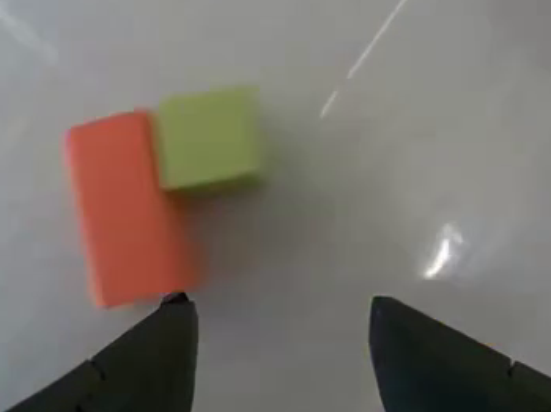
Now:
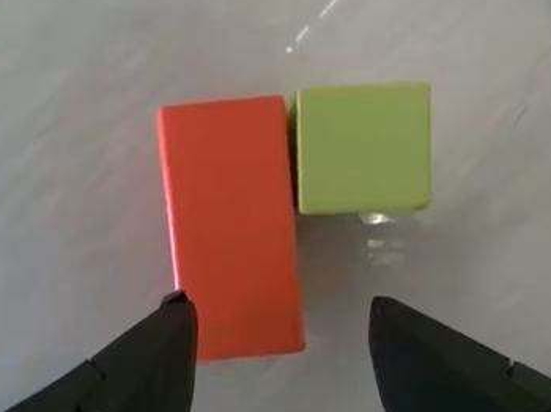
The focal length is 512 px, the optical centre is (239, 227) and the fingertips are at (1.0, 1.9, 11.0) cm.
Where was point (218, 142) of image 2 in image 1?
[106, 148]
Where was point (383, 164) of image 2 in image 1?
[222, 148]
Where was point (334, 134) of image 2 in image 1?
[186, 131]
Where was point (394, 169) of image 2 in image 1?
[230, 150]
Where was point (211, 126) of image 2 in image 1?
[101, 137]
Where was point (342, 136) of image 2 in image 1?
[191, 132]
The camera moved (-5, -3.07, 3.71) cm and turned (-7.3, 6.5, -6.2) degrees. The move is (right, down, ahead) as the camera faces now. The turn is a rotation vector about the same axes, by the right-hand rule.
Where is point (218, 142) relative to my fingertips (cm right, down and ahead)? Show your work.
In image 1: (106, 148)
Lens distortion: small
Corrected for the turn = (106, 148) rotated by (7.3, -6.5, 6.2) degrees = (50, 57)
Disparity in x = 50 - 218 = -168 px
Pixels from centre = 50 - 239 = -189 px
Depth = (focal length × move right - pixels from centre × move ahead) / disparity = (512 × (-5) - (-189) × 3.71) / (-168) = (-2560 - (-701.19)) / (-168) = -1858.81 / (-168) = 11.1 cm
Right of the camera = (x - centre x) × depth / focal length = (218 - 239) × 11.1 / 512 = -0.5 cm
Down from the camera = (y - centre y) × depth / focal length = (142 - 227) × 11.1 / 512 = -1.8 cm
From the fingertips = (right, down, depth) - fingertips = (-0.5, -1.8, 11.1) - (1.0, 1.9, 11.0) = (-1.5, -3.7, 0.1) cm
Between the fingers? no
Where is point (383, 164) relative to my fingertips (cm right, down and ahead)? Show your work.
In image 1: (222, 148)
Lens distortion: small
Corrected for the turn = (222, 148) rotated by (7.3, -6.5, 6.2) degrees = (175, 74)
Disparity in x = 175 - 383 = -208 px
Pixels from centre = 175 - 239 = -64 px
Depth = (focal length × move right - pixels from centre × move ahead) / disparity = (512 × (-5) - (-64) × 3.71) / (-208) = (-2560 - (-237.44)) / (-208) = -2322.56 / (-208) = 11.2 cm
Right of the camera = (x - centre x) × depth / focal length = (383 - 239) × 11.2 / 512 = 3.1 cm
Down from the camera = (y - centre y) × depth / focal length = (164 - 227) × 11.2 / 512 = -1.4 cm
From the fingertips = (right, down, depth) - fingertips = (3.1, -1.4, 11.2) - (1.0, 1.9, 11.0) = (2.1, -3.3, 0.2) cm
Between the fingers? no
